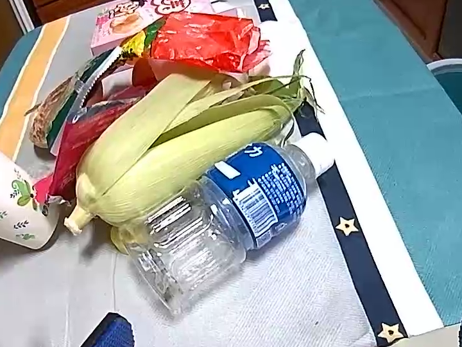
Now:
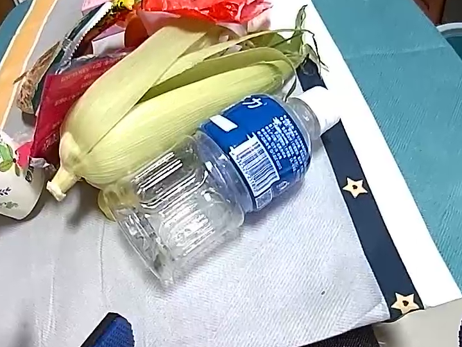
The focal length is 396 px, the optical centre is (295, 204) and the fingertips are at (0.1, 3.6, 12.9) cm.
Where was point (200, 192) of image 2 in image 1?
[207, 233]
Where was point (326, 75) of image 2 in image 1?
[322, 118]
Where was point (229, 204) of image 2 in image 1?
[232, 244]
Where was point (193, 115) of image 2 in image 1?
[199, 160]
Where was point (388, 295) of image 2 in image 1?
[375, 325]
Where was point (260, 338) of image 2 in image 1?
out of view
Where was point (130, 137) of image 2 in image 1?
[142, 181]
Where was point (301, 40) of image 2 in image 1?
[298, 85]
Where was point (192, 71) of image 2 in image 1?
[197, 118]
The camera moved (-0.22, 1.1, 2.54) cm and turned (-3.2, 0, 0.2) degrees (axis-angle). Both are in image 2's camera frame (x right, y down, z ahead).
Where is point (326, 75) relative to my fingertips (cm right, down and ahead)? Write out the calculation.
In image 1: (322, 118)
Lens distortion: too large to triangulate
Depth by eye ≈ 32.9 cm
Right of the camera ≈ 2.7 cm
Down from the camera ≈ -11.1 cm
Offset = (right, down, depth) - fingertips = (2.7, -11.1, 32.9) - (0.1, 3.6, 12.9) = (2.6, -14.7, 20.0) cm
Would closing now pinch that exact spot? no
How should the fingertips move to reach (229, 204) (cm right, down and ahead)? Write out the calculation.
In image 1: (232, 244)
Lens distortion: small
Without the rotation = (232, 244) rotated by (3.2, 0, -0.2) degrees = (232, 222)
Disparity in y = 222 - 204 = 18 px
Pixels from centre = 222 - 204 = 18 px
Depth = (focal length * move down - pixels from centre * move ahead) / disparity = (396 * 1.1 - 18 * 2.54) / 18 = (435.6 - 45.72) / 18 = 389.88 / 18 = 21.7 cm
Right of the camera = (x - centre x) * depth / focal length = (229 - 295) * 21.7 / 396 = -3.6 cm
Down from the camera = (y - centre y) * depth / focal length = (204 - 204) * 21.7 / 396 = 0.0 cm
Offset = (right, down, depth) - fingertips = (-3.6, 0.0, 21.7) - (0.1, 3.6, 12.9) = (-3.7, -3.6, 8.8) cm
Would closing now pinch that exact spot? no
